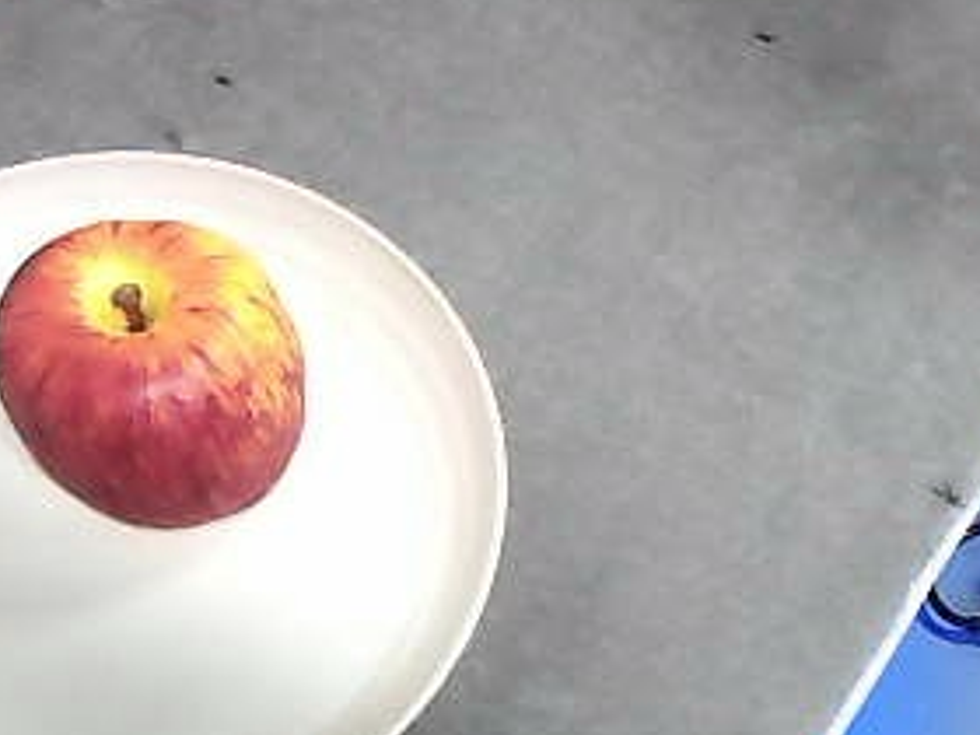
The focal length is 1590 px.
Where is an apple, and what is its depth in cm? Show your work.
Pixel: (145, 330)
Opposite edges: (148, 222), (148, 526)
Size in pixels = 526 - 222 = 304 px
Actual size ~ 7.2 cm
Distance from the camera = focal length * actual size / size in pixels = 1590 * 7.2 / 304 = 37.7 cm
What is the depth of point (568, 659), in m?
0.42
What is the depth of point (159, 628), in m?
0.41
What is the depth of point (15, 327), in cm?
34.2
